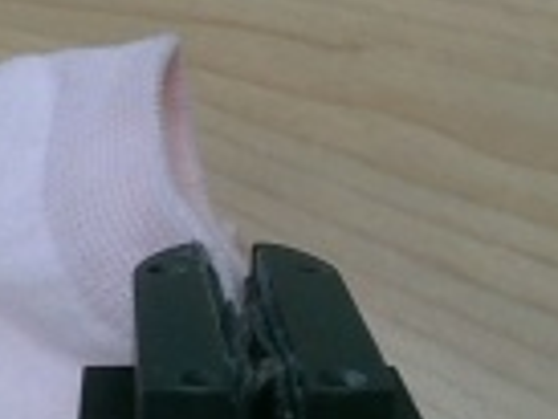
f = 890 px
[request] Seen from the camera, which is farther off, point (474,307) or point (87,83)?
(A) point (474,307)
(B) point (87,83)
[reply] A
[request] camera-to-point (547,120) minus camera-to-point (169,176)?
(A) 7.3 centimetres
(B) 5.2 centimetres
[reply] A
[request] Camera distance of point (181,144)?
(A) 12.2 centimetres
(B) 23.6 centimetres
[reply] A
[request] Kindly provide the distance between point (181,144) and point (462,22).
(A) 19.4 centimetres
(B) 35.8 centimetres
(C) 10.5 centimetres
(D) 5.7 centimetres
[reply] C
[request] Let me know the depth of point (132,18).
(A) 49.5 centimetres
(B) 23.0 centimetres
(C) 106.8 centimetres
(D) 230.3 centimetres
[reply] B
